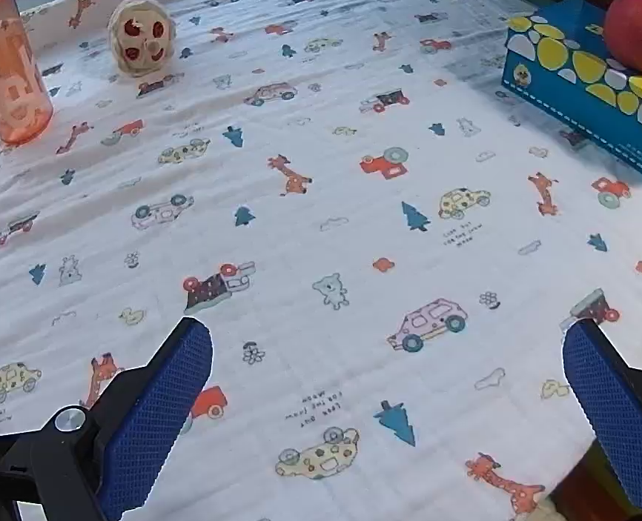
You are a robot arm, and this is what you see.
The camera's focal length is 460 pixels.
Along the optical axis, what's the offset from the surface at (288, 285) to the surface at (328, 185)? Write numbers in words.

five centimetres

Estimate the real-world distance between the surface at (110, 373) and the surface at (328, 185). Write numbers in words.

twenty-two centimetres

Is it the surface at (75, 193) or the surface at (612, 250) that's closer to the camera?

the surface at (612, 250)

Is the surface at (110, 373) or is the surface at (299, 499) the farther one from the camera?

the surface at (110, 373)

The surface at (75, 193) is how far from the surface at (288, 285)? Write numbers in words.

twenty-two centimetres

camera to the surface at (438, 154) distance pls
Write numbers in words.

thirty-nine centimetres

